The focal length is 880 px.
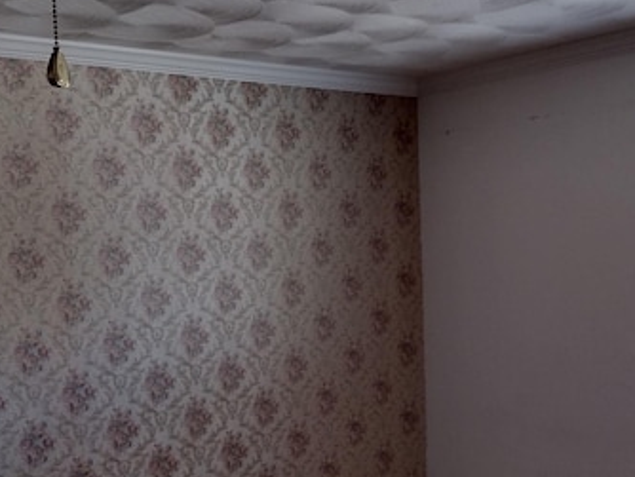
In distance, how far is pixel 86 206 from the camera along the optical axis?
134 inches

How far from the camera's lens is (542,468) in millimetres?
3927

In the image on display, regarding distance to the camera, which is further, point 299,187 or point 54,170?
point 299,187

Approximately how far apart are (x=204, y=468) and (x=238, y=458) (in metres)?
0.18

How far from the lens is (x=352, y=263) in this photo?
425 centimetres

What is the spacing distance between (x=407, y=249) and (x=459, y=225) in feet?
1.00

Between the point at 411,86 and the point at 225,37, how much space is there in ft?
4.54

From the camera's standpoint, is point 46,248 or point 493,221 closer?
point 46,248

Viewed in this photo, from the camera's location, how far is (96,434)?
3.38 metres

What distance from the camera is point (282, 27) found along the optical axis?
3.24m

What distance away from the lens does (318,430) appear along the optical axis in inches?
160

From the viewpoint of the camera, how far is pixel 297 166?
13.3 ft

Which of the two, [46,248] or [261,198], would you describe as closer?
[46,248]

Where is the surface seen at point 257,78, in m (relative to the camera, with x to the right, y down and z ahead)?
(-0.26, -0.69, 3.90)

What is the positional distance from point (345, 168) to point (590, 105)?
1.13 m

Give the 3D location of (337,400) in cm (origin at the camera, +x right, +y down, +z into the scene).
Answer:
(10, 78, 416)

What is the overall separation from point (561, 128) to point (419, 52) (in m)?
0.70

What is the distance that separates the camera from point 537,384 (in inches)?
156

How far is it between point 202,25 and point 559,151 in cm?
165

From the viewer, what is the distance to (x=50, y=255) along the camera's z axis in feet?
10.8

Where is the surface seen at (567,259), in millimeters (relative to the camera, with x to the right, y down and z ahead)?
(1079, 95, 3829)
